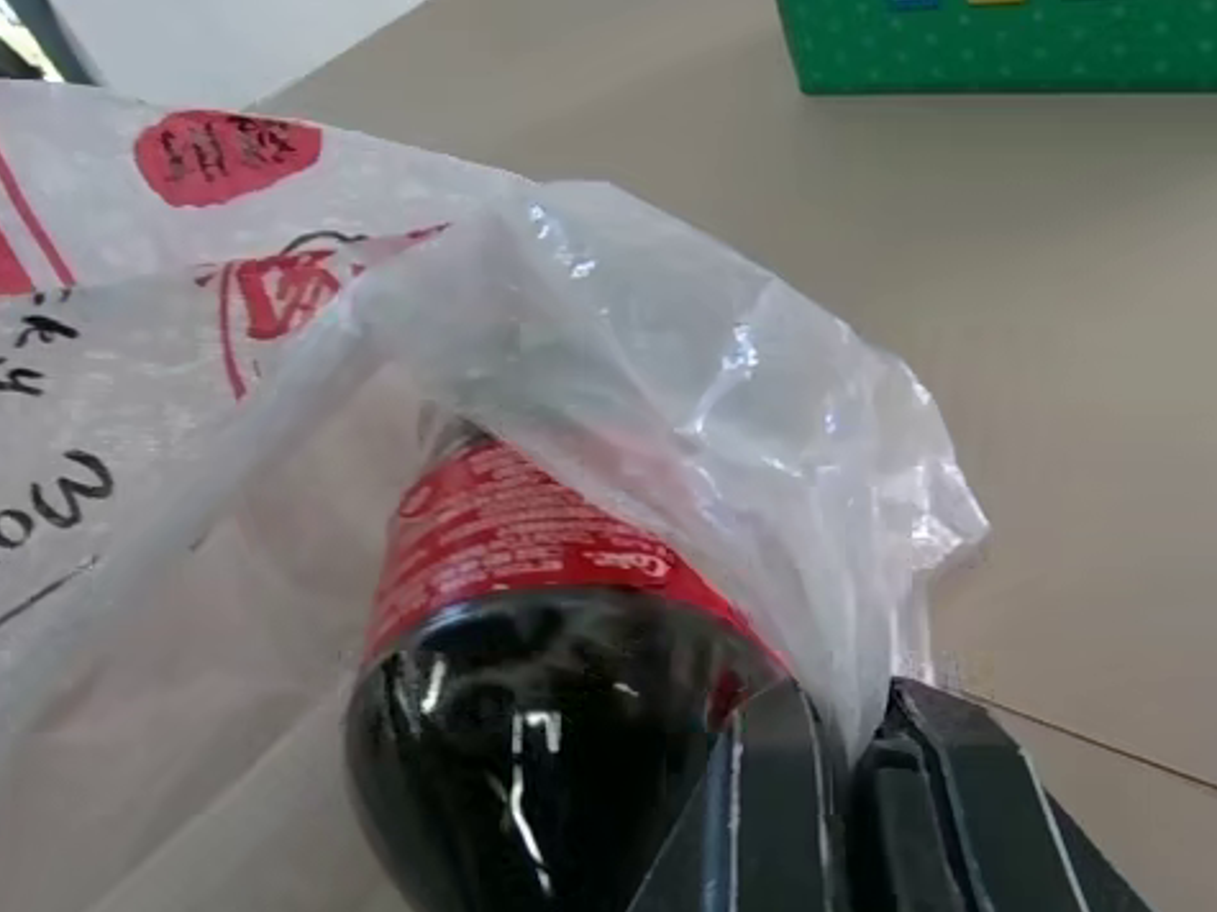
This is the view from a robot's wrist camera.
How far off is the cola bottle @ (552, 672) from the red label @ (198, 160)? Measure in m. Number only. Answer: 0.138
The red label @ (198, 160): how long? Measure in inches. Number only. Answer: 1.3
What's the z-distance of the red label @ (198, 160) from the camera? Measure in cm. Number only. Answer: 18.2
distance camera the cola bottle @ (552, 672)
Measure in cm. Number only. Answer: 10.9
